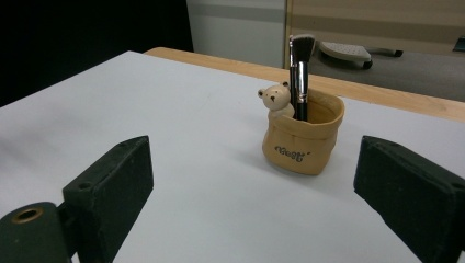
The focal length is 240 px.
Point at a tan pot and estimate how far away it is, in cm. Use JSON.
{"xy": [299, 141], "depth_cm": 24.3}
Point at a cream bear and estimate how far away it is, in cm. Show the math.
Pixel: (275, 95)
Opposite edges: (272, 86), (279, 115)
Size in the image = √((279 - 272)² + (115 - 86)²) = 30 px
True size ≈ 3.1 cm
Depth = focal length × true size / size in the image = 240 × 3.1 / 30 = 24.8 cm
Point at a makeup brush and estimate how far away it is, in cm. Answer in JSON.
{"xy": [303, 41], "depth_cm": 26.3}
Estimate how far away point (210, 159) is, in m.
0.310
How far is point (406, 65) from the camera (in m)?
1.668
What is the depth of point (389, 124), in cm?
33.0
